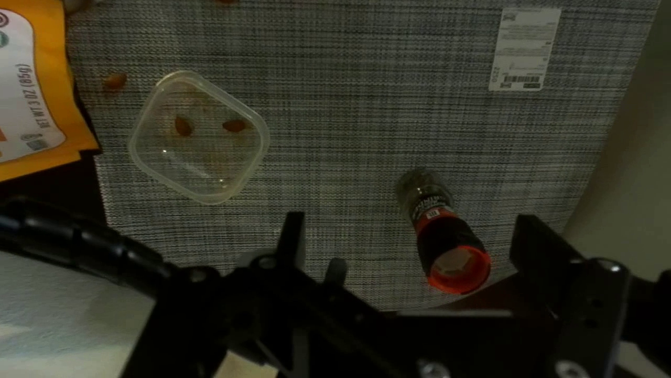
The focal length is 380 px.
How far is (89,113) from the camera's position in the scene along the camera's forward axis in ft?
0.995

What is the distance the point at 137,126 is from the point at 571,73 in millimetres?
346

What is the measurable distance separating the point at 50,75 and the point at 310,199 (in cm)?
20.5

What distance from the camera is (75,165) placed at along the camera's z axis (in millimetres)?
321

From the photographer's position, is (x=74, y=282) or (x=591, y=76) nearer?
(x=591, y=76)

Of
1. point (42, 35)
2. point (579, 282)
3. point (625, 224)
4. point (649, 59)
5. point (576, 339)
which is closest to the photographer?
point (576, 339)

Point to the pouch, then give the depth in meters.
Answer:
(45, 105), 0.242 meters

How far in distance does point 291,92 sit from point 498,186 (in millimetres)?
210

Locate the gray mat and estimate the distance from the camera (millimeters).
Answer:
(341, 142), 327 millimeters

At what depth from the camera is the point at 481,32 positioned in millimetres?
294

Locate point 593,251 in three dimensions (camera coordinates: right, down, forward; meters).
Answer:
(0.251, 0.059, 0.378)

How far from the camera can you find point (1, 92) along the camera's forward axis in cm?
22.9

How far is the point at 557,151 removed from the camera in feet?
1.143

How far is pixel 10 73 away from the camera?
227 mm

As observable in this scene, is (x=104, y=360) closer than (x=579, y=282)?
No

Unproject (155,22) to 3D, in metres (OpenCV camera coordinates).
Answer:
(-0.131, -0.121, 0.278)

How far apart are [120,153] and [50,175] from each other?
6.2 cm

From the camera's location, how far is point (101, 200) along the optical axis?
0.338 meters

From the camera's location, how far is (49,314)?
1.096 feet

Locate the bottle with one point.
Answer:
(437, 222)
